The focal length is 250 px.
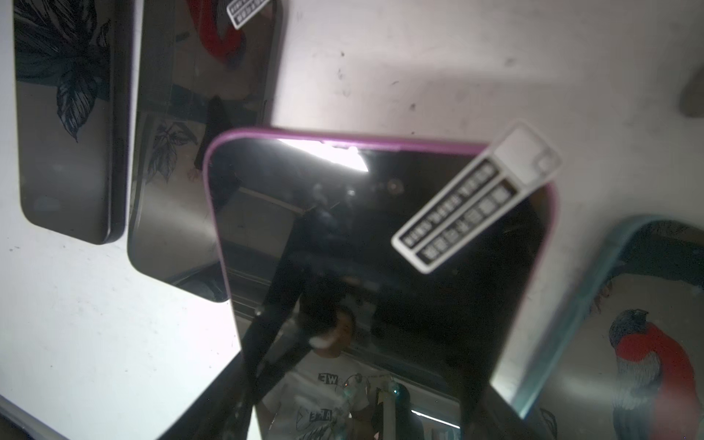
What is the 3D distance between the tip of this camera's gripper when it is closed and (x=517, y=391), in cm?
8.5

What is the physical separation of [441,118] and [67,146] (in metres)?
0.20

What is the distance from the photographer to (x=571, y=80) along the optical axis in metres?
0.10

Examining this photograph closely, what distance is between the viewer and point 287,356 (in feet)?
0.24

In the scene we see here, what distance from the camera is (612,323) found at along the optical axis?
9.8cm

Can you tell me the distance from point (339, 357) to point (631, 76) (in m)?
0.14

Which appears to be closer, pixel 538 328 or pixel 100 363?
pixel 538 328

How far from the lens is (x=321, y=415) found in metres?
0.08

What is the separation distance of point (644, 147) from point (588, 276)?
0.05 m

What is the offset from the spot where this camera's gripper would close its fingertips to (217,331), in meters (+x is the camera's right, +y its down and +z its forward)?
(-0.077, 0.012, 0.049)

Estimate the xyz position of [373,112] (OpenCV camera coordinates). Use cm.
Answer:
(1.0, -4.4, 11.3)

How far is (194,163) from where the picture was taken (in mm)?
128

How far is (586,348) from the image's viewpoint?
101mm

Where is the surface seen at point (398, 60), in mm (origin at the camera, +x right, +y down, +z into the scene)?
(21, -64, 109)

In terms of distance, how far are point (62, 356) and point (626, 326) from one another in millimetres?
320

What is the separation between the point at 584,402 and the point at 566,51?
0.14 m

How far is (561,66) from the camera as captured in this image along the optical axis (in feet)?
0.32

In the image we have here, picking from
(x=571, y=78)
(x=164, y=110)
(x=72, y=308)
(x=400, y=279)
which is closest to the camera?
(x=400, y=279)

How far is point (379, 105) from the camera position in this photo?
112mm

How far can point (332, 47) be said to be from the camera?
0.372 ft

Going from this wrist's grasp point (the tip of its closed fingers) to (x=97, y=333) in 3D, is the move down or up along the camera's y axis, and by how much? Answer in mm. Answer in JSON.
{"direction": "down", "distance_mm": 21}

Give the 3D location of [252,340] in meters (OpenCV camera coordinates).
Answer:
(-0.030, 0.035, 0.074)

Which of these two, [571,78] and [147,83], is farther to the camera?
[147,83]

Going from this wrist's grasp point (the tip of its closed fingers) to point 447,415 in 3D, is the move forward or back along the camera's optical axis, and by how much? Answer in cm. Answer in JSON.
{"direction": "back", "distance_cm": 2.5}

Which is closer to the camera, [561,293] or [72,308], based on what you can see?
[561,293]

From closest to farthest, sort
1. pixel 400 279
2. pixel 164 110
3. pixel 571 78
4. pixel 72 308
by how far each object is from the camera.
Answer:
pixel 400 279
pixel 571 78
pixel 164 110
pixel 72 308

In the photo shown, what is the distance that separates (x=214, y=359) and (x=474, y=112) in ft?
0.61
